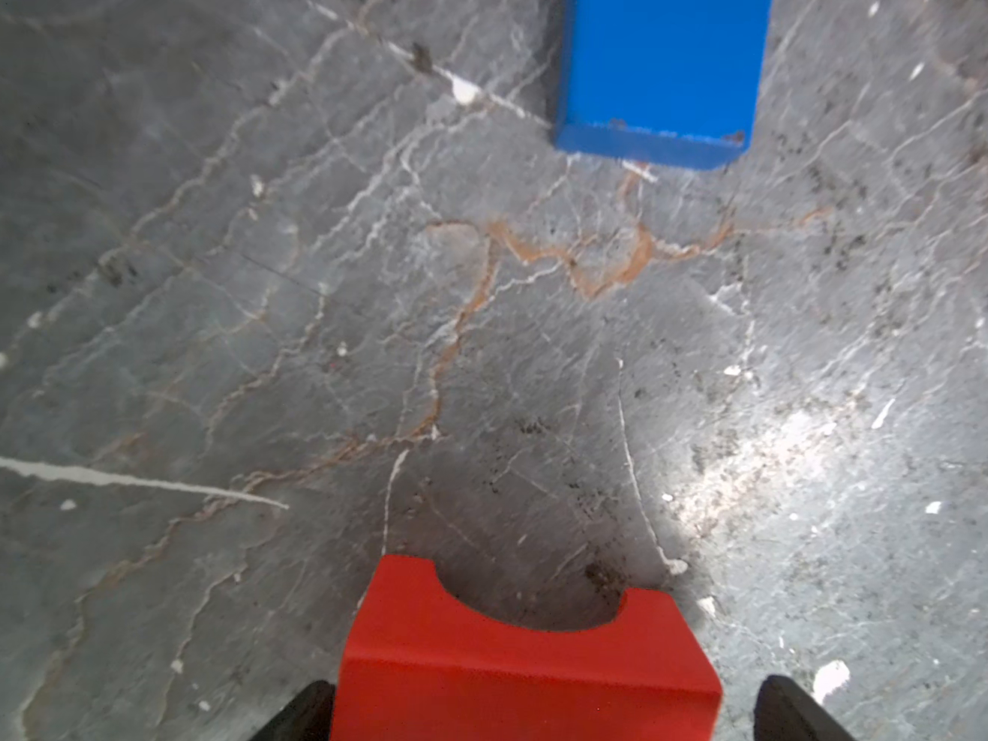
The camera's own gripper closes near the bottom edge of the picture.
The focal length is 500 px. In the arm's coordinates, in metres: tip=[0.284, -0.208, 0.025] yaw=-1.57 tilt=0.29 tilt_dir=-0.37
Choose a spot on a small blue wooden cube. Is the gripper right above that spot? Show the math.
Small blue wooden cube: at (659, 61)
Going straight down, the gripper lands at: (546, 717)
Offset right in the picture ≈ 0.017 m
Offset up in the picture ≈ 0.102 m
Picture right, in the arm's axes = (cos(yaw), sin(yaw)) = (cos(-1.57), sin(-1.57)) = (0.001, -1.000)
Picture up, in the arm's axes = (-sin(yaw), cos(yaw)) = (1.000, 0.001)
Move = offset right × picture right + offset up × picture up = 0.017 × (0.001, -1.000) + 0.102 × (1.000, 0.001) = (0.102, -0.017) m
New position = tip + move = (0.284, -0.208) + (0.102, -0.017) = (0.386, -0.225) m
Distance to move = √(0.102² + (-0.017)²) = 0.103 m
Lined up (within 0.02 m)? 0.103 ≥ 0.02, so no
